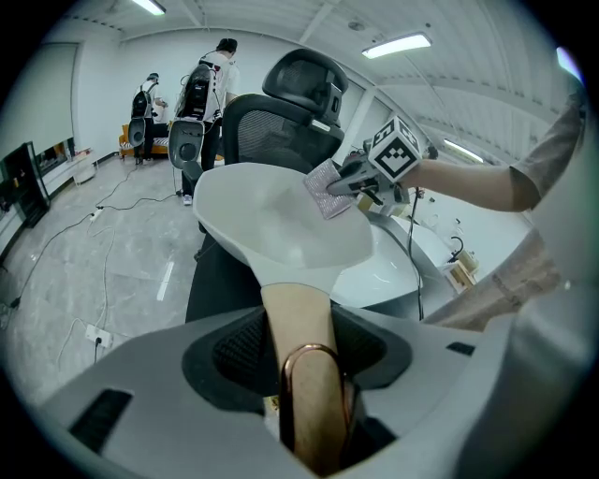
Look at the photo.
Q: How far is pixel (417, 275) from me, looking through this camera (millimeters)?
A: The camera is separated from pixel (417, 275) by 375 millimetres.
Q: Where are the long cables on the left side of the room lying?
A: The cables are lying on the floor.
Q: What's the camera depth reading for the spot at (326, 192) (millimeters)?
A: The camera depth at the spot at (326, 192) is 314 millimetres.
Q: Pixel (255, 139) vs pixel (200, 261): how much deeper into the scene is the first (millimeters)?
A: Measured from the camera, pixel (255, 139) sits behind pixel (200, 261) by 144 millimetres.
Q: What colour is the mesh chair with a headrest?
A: Black
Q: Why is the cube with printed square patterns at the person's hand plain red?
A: The cube isn't plain red; it has black and white patterns on it.
